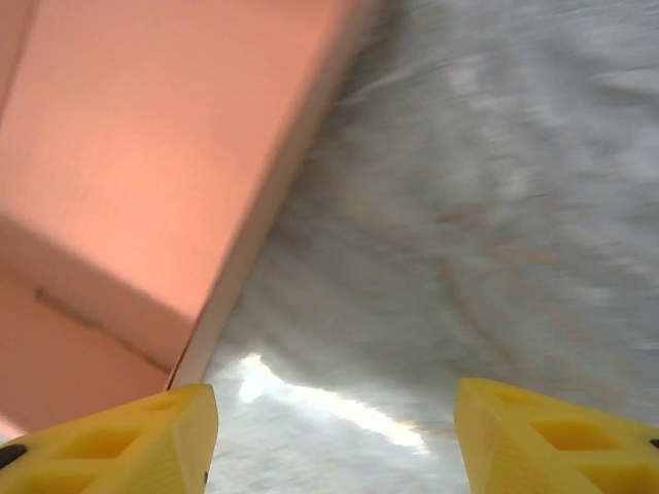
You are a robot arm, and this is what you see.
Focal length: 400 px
Estimate depth: the spot at pixel (x=500, y=307). [metres] Tell me briefly.

Roughly 0.110 metres from the viewpoint.

Please determine how far apart the spot at pixel (x=72, y=60) and the paper box at (x=154, y=154) are. [metres] Tell me briefly.

Approximately 0.042 metres.

Guess how far the paper box at (x=154, y=154) is from the lens. [metres] Tell me briefly.

It's about 0.124 metres away.

Estimate the distance from the camera to the spot at pixel (x=72, y=60). [metres] Tell me briefly.

Its depth is about 0.127 metres.

What distance separates the spot at pixel (x=139, y=22) from the camera? [metres] Tell me briefly.

The spot at pixel (x=139, y=22) sits about 0.121 metres away.

What's the depth of the spot at pixel (x=343, y=471) in this frame? [metres] Tell me briefly.

0.123 metres.

